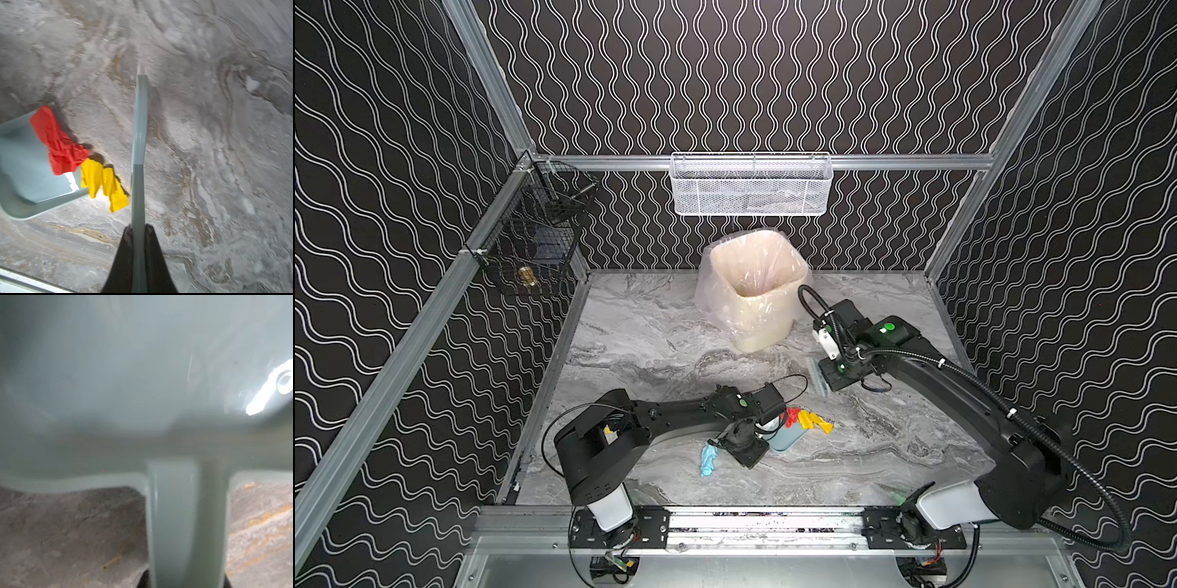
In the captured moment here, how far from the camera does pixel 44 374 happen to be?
0.261 ft

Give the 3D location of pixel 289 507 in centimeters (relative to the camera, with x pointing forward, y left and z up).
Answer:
(9.6, -5.8, -2.5)

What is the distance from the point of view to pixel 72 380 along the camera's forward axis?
0.079m

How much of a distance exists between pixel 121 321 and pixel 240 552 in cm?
9.4

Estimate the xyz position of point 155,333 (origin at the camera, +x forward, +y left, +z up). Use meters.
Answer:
(0.073, -0.003, 0.029)

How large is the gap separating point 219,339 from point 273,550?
86mm

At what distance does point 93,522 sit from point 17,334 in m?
0.063

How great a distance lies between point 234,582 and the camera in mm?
111

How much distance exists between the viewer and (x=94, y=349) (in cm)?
7.7

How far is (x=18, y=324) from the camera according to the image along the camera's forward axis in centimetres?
7.7

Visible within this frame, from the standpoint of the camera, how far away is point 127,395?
3.13 inches

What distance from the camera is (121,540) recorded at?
10.4 cm

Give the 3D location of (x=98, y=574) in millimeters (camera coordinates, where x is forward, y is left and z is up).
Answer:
(110, 19, -51)

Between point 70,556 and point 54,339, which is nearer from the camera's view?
point 54,339

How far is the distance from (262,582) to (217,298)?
11.2cm

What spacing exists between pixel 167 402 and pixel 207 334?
0.071 feet

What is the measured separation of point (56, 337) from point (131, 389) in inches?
0.95

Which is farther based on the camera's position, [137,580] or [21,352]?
[137,580]

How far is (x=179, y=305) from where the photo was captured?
0.070m

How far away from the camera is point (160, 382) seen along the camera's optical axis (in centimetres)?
7.7

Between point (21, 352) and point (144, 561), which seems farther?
point (144, 561)
